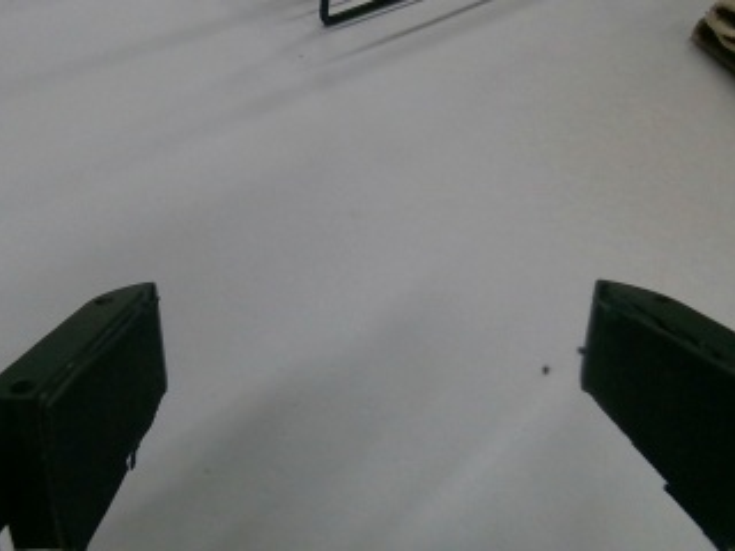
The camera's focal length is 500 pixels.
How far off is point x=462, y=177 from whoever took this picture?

approx. 20.0 cm

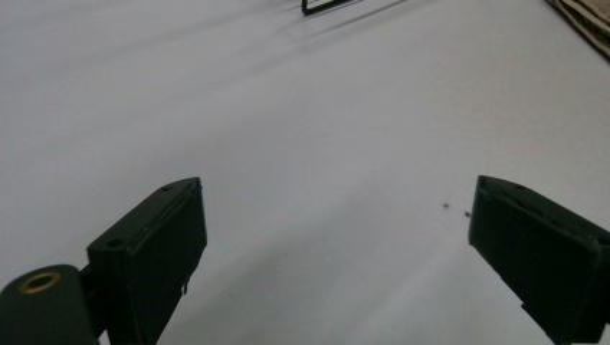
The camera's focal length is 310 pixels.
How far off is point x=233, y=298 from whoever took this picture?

approx. 12.4 cm

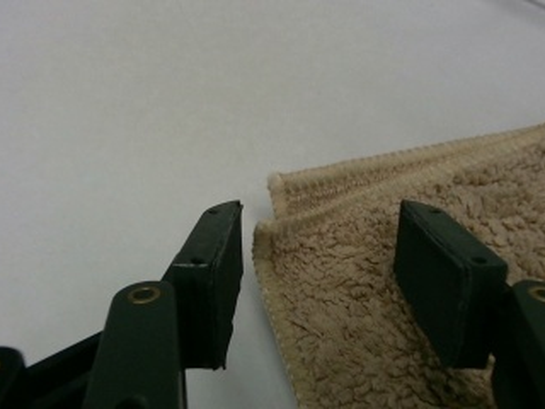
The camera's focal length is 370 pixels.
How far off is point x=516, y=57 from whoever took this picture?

approx. 15.7 cm

